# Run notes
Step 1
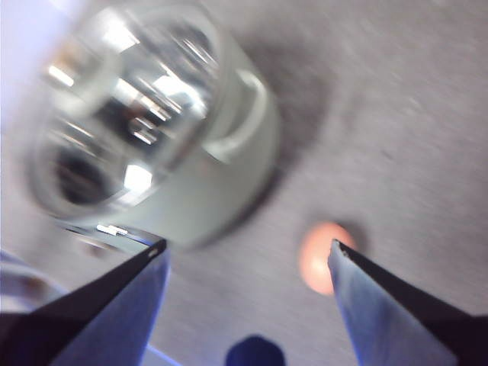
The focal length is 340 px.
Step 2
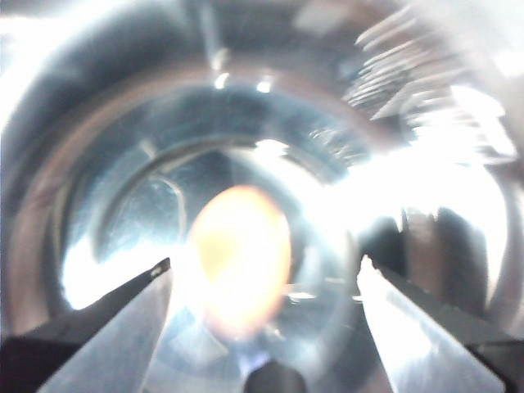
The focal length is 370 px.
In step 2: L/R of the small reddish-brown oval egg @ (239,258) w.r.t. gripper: Left.
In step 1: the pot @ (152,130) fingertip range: 317 mm.
